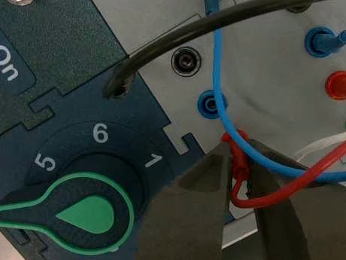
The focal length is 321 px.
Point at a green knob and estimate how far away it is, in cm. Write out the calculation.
Location: (66, 212)
Opposite edges: (21, 190), (131, 229)
Size in pixels = sqrt((131 - 21)^2 + (229 - 190)^2) = 117 px
Actual size: about 5.5 cm
Distance from the camera = focal length * actual size / size in pixels = 321 * 5.5 / 117 = 15.1 cm
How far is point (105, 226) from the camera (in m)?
0.141
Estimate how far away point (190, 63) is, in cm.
14.4
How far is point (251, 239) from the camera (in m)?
0.190
